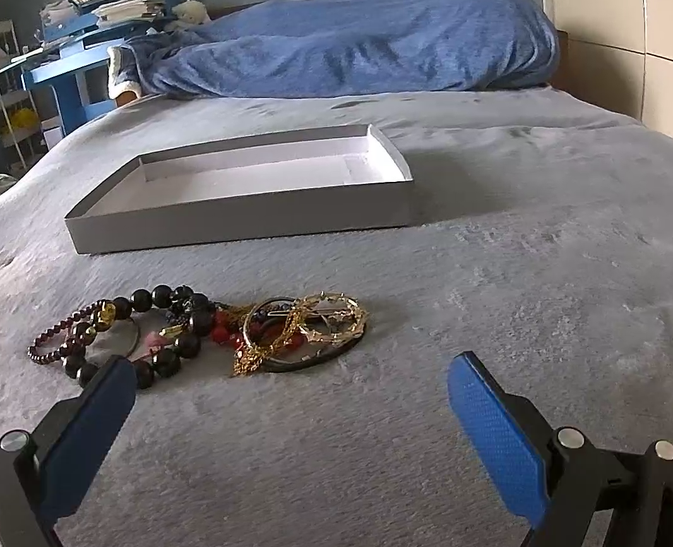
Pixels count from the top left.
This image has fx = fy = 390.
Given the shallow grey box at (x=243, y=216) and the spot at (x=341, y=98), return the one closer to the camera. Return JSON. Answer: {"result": "shallow grey box at (x=243, y=216)"}
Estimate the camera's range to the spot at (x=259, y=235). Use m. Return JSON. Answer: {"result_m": 0.292}
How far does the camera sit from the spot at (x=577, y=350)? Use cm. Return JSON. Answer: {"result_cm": 17.3}
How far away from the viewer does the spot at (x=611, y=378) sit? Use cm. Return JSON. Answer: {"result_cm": 15.3}
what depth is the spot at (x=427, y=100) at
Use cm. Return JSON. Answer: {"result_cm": 77.7}
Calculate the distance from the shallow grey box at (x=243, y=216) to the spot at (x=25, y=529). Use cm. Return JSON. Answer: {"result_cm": 25.9}
